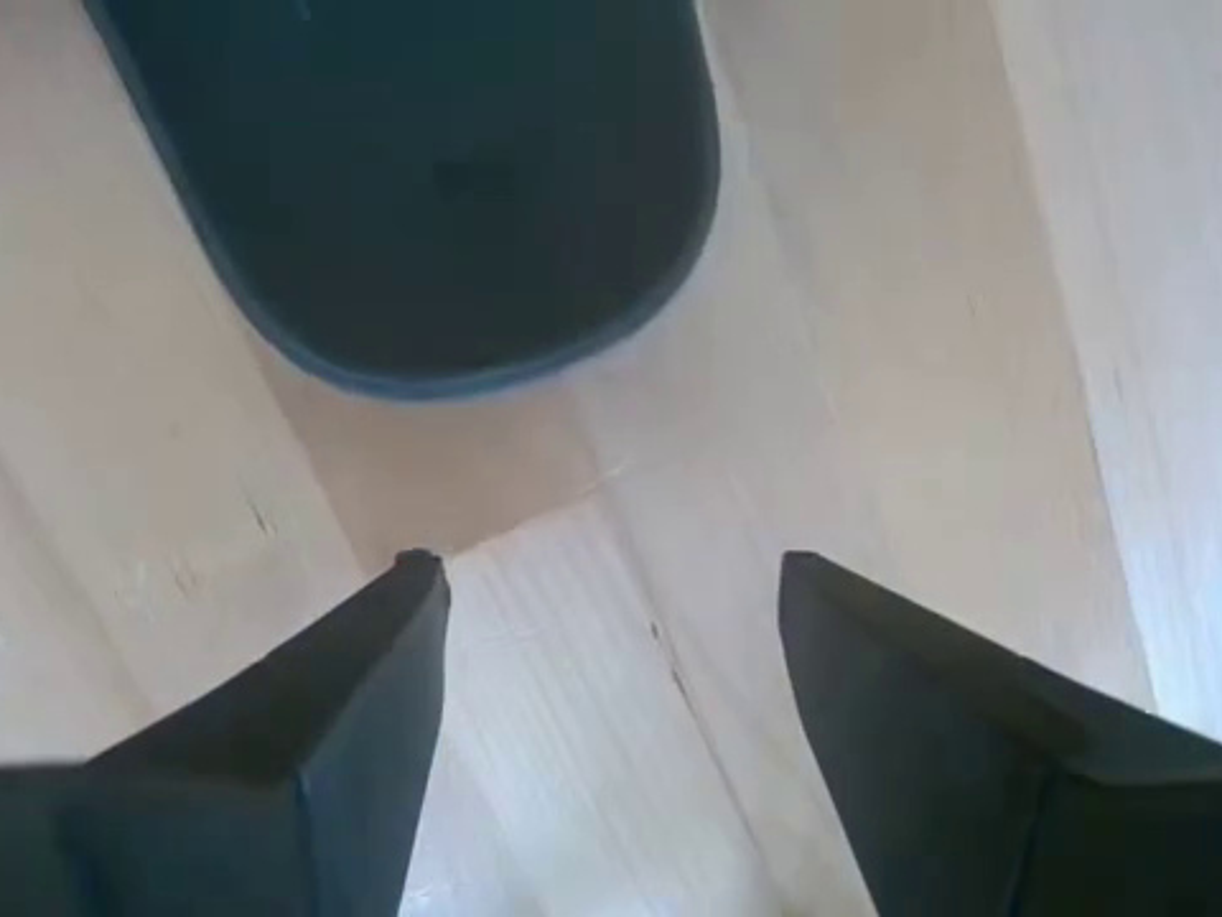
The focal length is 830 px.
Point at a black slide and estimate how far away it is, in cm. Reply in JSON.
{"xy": [428, 189], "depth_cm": 13.6}
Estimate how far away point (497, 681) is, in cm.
16.2
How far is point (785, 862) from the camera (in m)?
0.18
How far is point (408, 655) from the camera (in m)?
0.07
